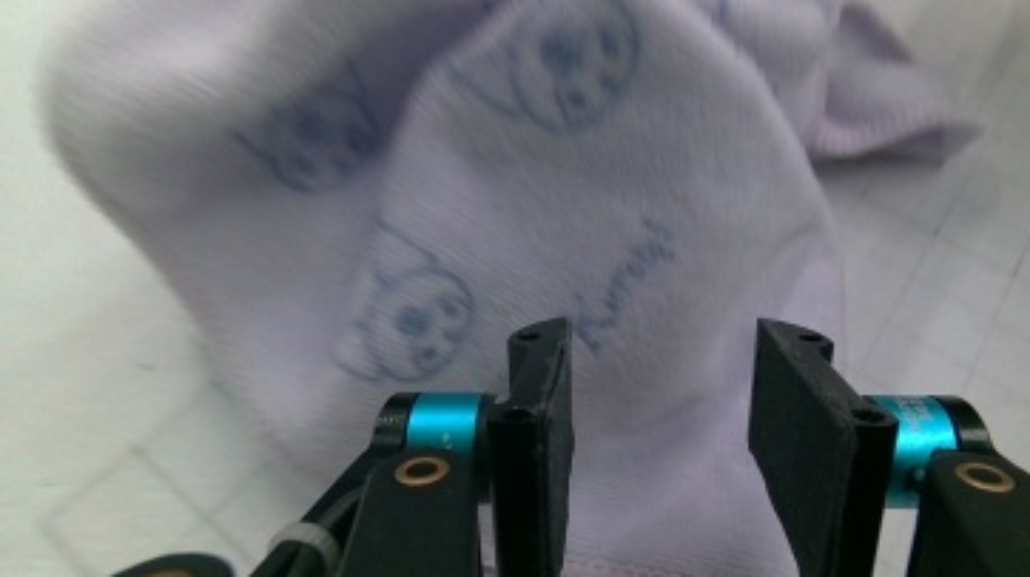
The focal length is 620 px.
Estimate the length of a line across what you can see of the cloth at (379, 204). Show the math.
Real span ≈ 15.3 cm
Endpoints: (50, 114), (840, 330)
Apparent span = √((840 - 50)² + (330 - 114)²) = 819 px
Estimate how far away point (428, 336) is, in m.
0.108
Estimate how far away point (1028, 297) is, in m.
0.170
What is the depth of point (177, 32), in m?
0.093
